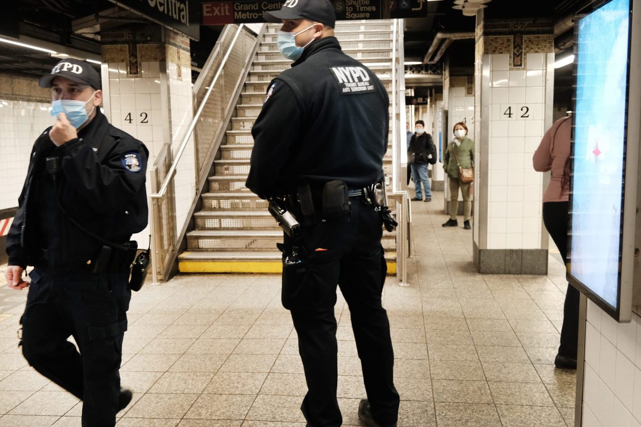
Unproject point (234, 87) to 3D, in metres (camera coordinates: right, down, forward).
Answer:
(-1.19, -1.76, 8.59)

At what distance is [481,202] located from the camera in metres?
6.46

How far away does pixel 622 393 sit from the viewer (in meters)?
1.87

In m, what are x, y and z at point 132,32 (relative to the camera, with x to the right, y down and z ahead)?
(-2.00, -1.94, 6.66)

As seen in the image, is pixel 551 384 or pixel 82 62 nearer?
pixel 82 62

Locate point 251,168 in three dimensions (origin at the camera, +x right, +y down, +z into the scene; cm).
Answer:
(-28, -18, 247)

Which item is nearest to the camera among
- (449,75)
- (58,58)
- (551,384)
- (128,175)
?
(128,175)

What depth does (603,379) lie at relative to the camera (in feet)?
6.66

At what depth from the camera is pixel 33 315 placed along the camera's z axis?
2.52 meters

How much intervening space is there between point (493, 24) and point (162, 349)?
14.8ft

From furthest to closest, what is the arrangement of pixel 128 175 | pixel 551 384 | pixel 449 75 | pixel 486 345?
pixel 449 75 → pixel 486 345 → pixel 551 384 → pixel 128 175

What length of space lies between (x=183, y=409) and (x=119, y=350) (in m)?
0.74

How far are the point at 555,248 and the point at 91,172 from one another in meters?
6.80

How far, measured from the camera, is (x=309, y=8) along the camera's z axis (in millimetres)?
2595

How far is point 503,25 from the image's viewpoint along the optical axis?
6.23 metres

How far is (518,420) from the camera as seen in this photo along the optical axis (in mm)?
2949

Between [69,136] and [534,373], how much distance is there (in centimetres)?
279

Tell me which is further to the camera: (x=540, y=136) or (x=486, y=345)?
(x=540, y=136)

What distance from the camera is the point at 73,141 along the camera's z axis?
7.77 feet

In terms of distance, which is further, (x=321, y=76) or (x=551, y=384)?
(x=551, y=384)

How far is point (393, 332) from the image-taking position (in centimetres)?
441

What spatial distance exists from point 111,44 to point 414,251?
13.8 feet

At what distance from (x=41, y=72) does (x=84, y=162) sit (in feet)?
31.3
